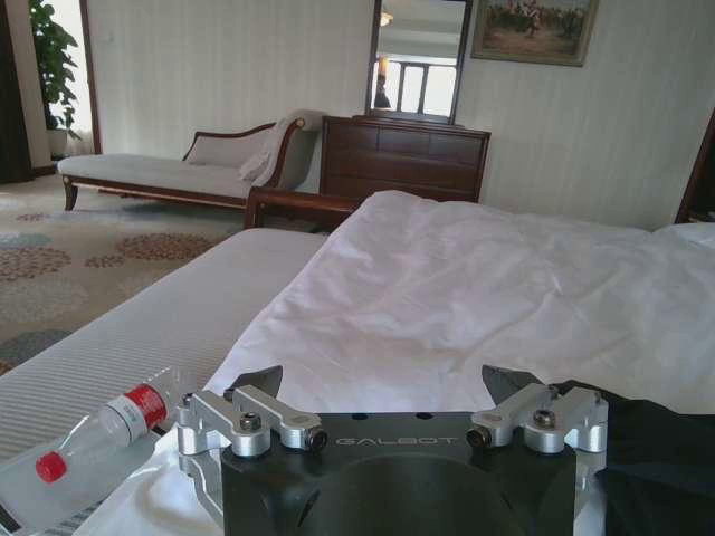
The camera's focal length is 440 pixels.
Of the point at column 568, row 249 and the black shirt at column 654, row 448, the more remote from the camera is the point at column 568, row 249.
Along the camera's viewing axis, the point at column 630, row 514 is 34 cm out.
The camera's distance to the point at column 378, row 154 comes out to 311 cm.
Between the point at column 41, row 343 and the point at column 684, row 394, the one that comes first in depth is the point at column 684, row 394.
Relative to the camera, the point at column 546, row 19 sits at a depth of 311 cm.
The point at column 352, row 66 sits 340 cm from the camera.
